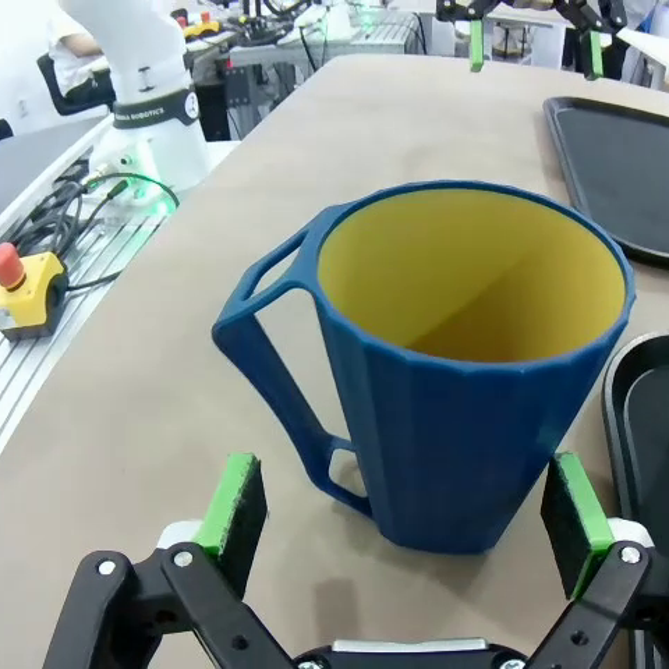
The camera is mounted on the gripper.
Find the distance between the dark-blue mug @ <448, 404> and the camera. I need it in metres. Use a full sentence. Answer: The estimated depth of the dark-blue mug @ <448, 404> from the camera is 0.099 m.
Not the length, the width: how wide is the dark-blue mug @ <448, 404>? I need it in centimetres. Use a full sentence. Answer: Edge to edge, the dark-blue mug @ <448, 404> spans 9.1 cm.
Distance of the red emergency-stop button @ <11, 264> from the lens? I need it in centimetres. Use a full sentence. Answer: In this image, the depth of the red emergency-stop button @ <11, 264> is roughly 40.3 cm.
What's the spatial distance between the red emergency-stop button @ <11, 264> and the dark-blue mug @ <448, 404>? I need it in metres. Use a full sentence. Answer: The distance of the red emergency-stop button @ <11, 264> from the dark-blue mug @ <448, 404> is about 0.525 m.
